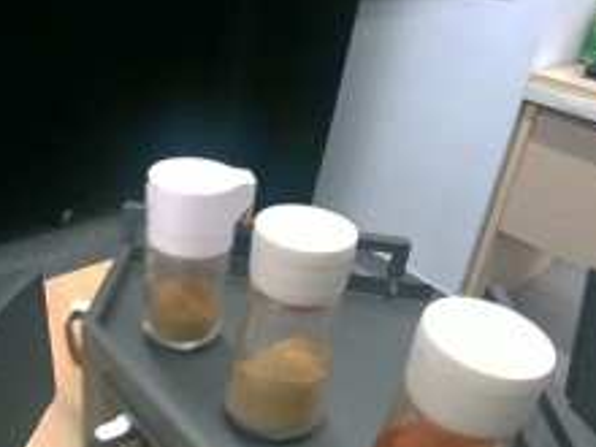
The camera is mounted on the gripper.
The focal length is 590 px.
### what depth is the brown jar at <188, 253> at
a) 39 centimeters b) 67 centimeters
a) 39 centimeters

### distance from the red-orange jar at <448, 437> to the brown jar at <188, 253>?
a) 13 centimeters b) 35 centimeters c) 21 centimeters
c) 21 centimeters

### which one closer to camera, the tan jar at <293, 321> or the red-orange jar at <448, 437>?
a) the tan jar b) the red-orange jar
b) the red-orange jar

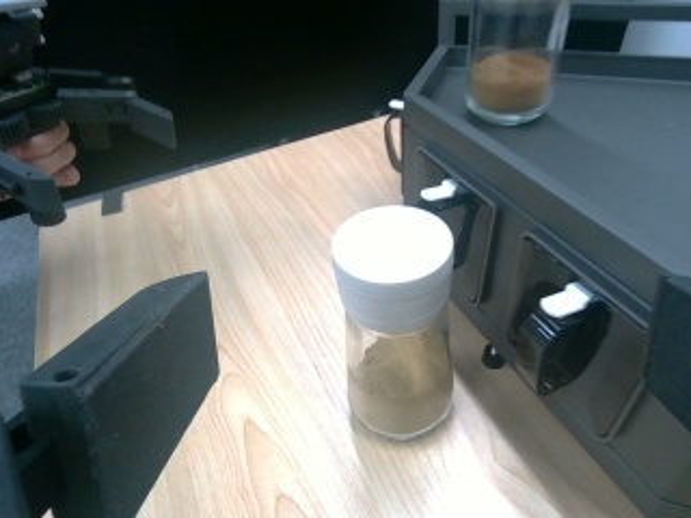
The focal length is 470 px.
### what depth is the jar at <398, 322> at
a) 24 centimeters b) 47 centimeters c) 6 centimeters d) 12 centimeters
a) 24 centimeters

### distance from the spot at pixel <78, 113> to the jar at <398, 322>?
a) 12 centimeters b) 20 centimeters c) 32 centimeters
c) 32 centimeters

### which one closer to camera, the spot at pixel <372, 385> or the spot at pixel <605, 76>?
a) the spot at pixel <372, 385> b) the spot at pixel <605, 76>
a) the spot at pixel <372, 385>

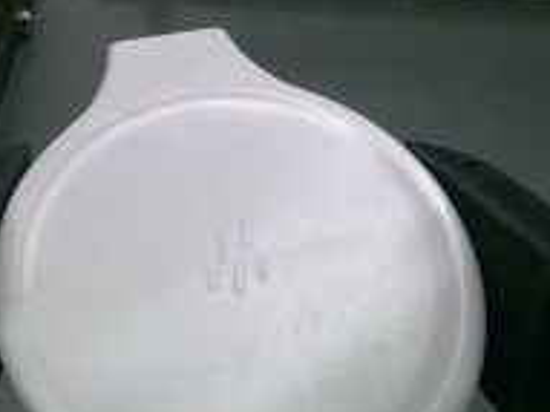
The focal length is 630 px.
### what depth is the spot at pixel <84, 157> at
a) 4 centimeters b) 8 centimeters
b) 8 centimeters

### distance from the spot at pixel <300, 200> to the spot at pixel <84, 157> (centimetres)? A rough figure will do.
3 centimeters.

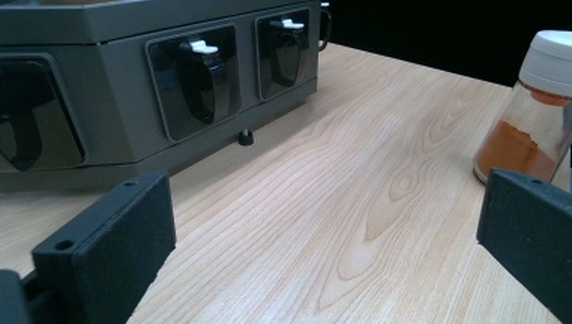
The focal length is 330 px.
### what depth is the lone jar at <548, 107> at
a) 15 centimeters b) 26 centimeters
b) 26 centimeters

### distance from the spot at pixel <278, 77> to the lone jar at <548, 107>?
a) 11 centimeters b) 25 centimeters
b) 25 centimeters

